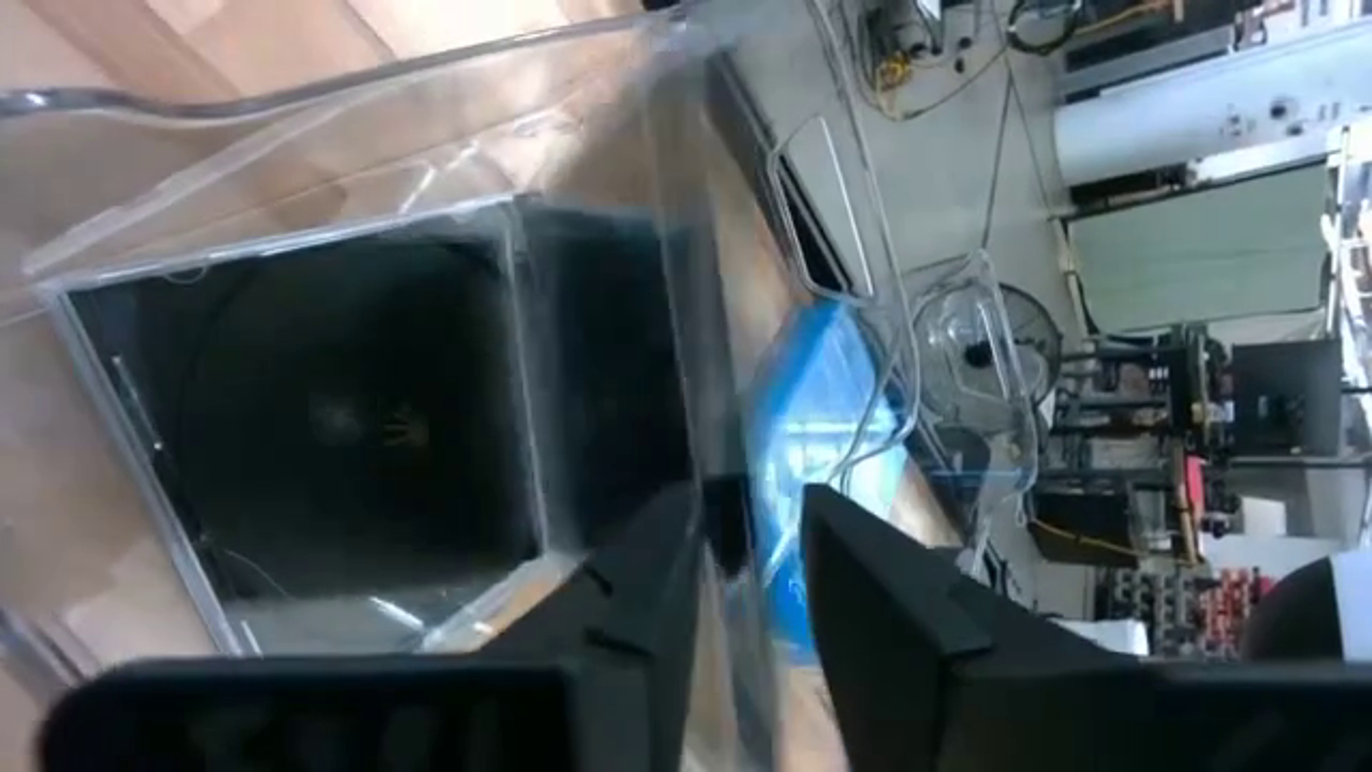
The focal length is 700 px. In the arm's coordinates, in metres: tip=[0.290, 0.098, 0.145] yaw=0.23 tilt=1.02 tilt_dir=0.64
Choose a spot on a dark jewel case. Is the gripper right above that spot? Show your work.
Dark jewel case: at (322, 417)
Where the gripper would land: (288, 462)
Offset right in the image ≈ 0.010 m
Offset up in the image ≈ 0.012 m
Image right, in the arm's axes = (cos(yaw), sin(yaw)) = (cos(0.23), sin(0.23)) = (0.974, 0.228)
Image up, in the arm's axes = (-sin(yaw), cos(yaw)) = (-0.228, 0.974)
Move = offset right · image right + offset up · image up = 0.010 · (0.974, 0.228) + 0.012 · (-0.228, 0.974) = (0.007, 0.014) m
Goal = tip + move = (0.290, 0.098) + (0.007, 0.014) = (0.297, 0.112) m
Distance to move = √(0.007² + 0.014²) = 0.016 m
Lined up (within 0.02 m)? 0.016 < 0.02, so yes
